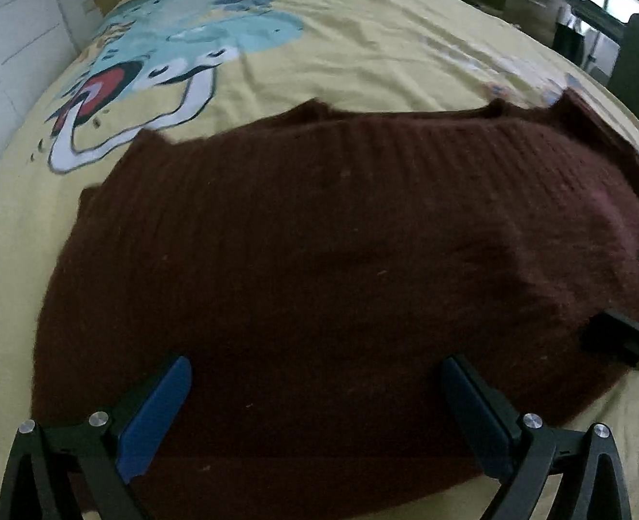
Q1. What is the depth value of pixel (402, 262)?
A1. Estimated at 5.0 in.

Q2. What's the distance from my viewpoint to pixel (503, 334)?
A2. Around 4.3 in.

Q3. How far is pixel (357, 265) from where the picture was taken?
A3. It's about 5.0 in away.

Q4. If you measured from the camera, would pixel (316, 307) or pixel (478, 398) be closer?
A4. Should be pixel (478, 398).

Q5. Say which is nearer to the lens: pixel (140, 408) or pixel (279, 478).
A5. That's pixel (140, 408).

